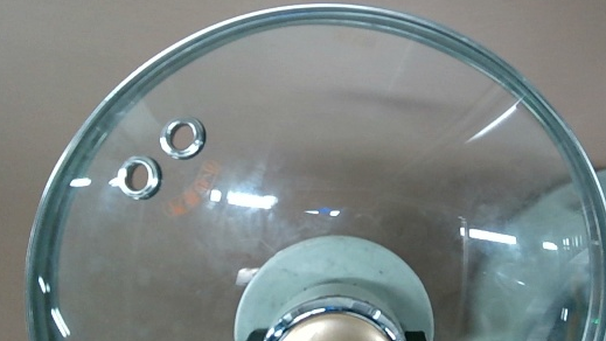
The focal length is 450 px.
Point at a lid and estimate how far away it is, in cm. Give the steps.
Pixel: (187, 175)
Edge pixels: (37, 216), (603, 206)
Size in pixels = √((603 - 37)² + (216 - 206)²) = 566 px
Real size ≈ 22.6 cm
Depth = focal length × real size / size in pixels = 450 × 22.6 / 566 = 18.0 cm
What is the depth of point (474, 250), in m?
0.230
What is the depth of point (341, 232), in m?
0.203
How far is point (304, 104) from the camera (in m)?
0.200
